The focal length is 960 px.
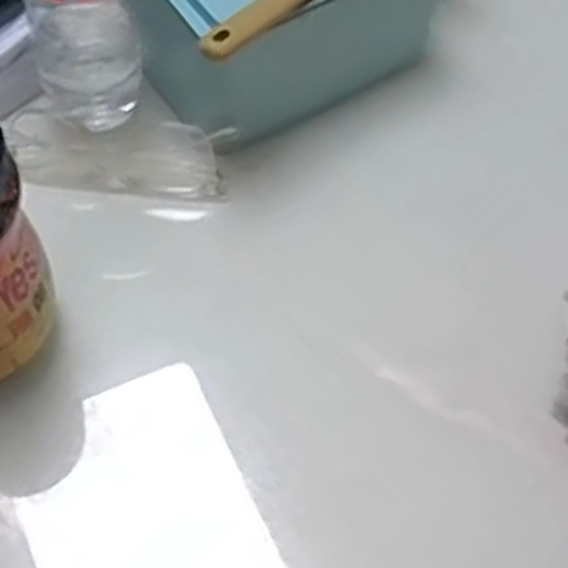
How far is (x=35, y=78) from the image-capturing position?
566 mm

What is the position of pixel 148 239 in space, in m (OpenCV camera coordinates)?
(-0.078, -0.026, 0.548)

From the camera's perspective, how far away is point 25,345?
1.551 ft

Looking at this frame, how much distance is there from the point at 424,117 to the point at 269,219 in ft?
0.45

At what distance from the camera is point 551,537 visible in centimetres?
48.1

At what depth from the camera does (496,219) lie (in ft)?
2.05

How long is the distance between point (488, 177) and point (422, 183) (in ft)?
0.15

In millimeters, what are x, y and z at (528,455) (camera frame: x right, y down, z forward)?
(123, 86, 509)

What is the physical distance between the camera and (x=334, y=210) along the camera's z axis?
23.51 inches

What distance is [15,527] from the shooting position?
47.4cm

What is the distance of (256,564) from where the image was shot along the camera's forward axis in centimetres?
48.3

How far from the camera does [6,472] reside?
1.597 ft

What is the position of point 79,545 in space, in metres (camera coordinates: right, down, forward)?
(-0.101, 0.129, 0.476)

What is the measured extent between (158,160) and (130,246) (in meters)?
0.07

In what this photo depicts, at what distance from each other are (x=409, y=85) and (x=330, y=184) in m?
0.10

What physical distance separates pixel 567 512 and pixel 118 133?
1.073 ft

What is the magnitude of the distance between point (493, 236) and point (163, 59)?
23.5 centimetres

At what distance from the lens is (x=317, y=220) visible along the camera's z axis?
0.59 metres
